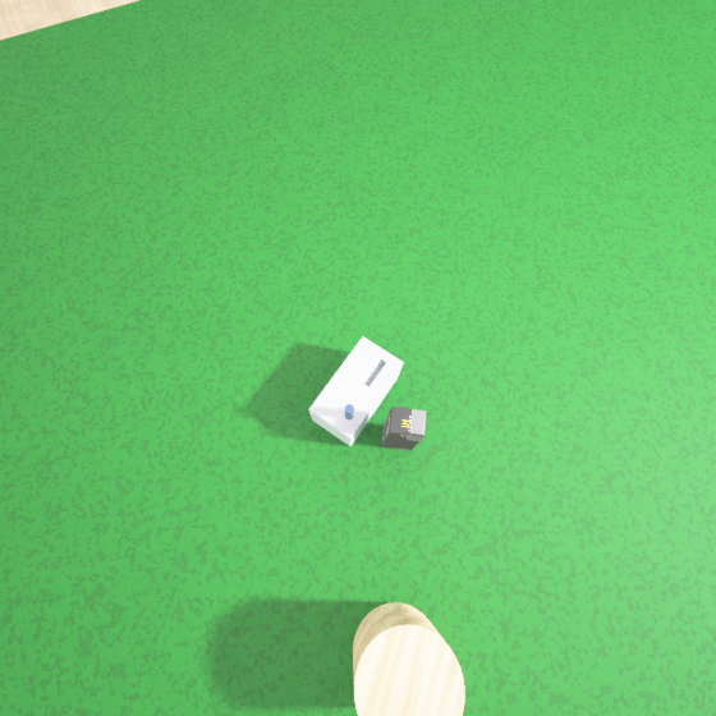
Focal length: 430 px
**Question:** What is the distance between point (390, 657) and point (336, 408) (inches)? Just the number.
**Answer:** 5

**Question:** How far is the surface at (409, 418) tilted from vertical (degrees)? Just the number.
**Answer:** 90

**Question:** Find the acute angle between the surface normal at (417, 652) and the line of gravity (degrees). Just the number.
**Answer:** 0

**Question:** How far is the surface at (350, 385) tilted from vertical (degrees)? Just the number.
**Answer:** 90

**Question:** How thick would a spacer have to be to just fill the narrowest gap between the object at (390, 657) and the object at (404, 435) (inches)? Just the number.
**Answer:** 4

